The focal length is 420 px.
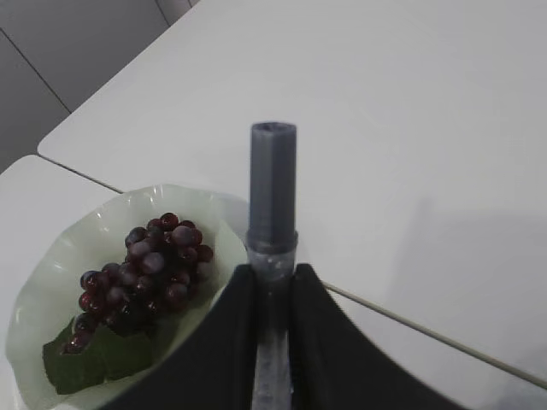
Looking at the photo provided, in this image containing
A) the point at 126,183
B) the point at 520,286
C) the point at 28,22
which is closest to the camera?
the point at 520,286

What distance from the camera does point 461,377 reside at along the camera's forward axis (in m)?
0.294

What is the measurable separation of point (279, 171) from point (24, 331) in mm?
375

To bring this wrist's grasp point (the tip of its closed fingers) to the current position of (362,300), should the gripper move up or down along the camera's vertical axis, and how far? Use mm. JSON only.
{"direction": "down", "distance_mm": 68}

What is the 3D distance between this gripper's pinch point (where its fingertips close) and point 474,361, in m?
0.246

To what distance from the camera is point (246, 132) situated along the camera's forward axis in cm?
54.0

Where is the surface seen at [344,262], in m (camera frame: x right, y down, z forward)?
(0.063, 0.067, 0.379)

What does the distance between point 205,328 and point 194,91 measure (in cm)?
59.4

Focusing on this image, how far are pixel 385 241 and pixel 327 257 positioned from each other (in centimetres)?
5.5

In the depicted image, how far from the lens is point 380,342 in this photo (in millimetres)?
325

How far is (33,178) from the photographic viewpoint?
24.22 inches

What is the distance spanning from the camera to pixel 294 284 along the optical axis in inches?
4.13

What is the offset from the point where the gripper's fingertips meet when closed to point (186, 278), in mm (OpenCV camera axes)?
(-75, 51, 240)

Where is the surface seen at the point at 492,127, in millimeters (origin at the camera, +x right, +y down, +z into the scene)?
(220, -62, 429)

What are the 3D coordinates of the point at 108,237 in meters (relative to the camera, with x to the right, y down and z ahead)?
(-0.177, 0.051, 0.445)

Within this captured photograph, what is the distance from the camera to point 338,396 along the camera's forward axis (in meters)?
0.062

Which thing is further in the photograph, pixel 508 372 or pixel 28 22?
pixel 28 22

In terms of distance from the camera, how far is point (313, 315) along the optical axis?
8.9cm

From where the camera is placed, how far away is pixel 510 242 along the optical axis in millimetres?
347

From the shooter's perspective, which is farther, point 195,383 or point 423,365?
point 423,365

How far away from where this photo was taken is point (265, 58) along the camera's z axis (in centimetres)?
64.3

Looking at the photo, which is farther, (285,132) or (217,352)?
(285,132)

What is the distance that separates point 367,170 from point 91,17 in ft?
3.209

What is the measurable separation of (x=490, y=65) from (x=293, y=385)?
1.602 ft

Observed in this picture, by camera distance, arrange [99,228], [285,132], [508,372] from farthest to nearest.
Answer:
1. [99,228]
2. [508,372]
3. [285,132]

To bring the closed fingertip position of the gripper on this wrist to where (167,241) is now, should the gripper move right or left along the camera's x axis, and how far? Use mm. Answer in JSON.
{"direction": "left", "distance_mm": 99}

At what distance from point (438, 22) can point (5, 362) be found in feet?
2.120
